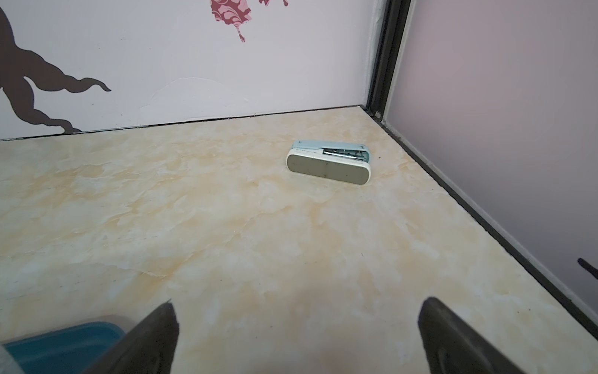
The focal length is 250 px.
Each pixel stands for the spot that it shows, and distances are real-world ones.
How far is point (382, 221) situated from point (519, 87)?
0.22 m

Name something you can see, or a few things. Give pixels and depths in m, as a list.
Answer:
- small stapler (328, 163): 0.312 m

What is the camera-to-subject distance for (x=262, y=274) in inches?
9.04

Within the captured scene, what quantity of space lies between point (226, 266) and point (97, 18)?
39.4cm

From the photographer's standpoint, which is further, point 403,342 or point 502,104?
point 502,104

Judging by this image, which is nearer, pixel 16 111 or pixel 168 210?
pixel 168 210

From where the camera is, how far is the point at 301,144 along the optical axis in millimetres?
337

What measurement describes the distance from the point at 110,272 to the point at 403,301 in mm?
256

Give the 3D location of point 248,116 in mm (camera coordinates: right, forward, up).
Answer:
(-100, 492, 131)

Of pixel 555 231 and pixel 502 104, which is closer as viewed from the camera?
pixel 555 231

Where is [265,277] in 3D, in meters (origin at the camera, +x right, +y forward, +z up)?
(-0.030, 0.227, -0.074)

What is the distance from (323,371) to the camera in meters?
0.18

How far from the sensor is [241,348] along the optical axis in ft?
0.61

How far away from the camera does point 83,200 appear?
29.1 cm

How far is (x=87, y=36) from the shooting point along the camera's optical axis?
0.36m

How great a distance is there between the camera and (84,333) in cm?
18.7

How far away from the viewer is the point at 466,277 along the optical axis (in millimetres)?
232

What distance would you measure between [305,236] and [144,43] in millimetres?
380
